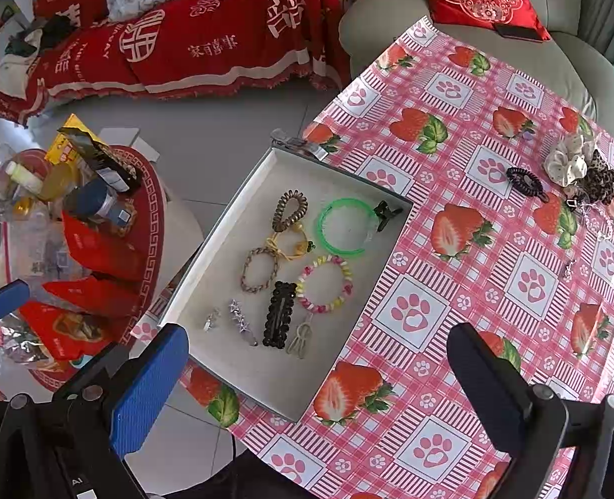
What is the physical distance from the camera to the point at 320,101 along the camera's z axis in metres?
1.147

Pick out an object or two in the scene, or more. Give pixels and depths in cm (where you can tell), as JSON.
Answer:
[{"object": "worktop", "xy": [499, 298], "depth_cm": 33.1}, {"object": "tray", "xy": [235, 350], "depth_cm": 35.8}, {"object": "leftover black spiral hair tie", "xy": [526, 182]}]

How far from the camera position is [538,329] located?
30.7 centimetres

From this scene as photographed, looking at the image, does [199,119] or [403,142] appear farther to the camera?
[199,119]

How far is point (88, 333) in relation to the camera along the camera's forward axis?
1.749 ft

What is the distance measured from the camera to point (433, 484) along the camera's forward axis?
27.0 centimetres

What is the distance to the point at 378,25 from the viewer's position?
61.7 centimetres

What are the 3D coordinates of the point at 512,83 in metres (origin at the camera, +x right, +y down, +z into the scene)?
(0.400, -0.322, 0.436)

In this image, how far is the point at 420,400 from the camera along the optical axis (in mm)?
310

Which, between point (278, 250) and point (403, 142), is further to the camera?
point (403, 142)

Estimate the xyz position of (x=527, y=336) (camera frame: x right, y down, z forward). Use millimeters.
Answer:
(279, 113, 308)

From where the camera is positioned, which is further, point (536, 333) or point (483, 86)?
point (483, 86)

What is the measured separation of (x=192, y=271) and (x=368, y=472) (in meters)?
0.332

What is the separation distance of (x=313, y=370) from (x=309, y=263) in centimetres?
13.0

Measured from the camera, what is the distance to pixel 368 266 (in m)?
0.365

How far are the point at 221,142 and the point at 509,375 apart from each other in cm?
125.1

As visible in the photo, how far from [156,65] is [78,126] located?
24.72 inches

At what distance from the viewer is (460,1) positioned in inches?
24.48
